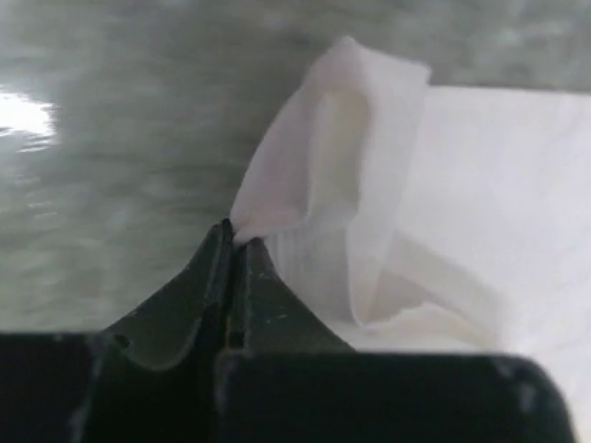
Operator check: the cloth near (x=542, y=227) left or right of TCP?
right
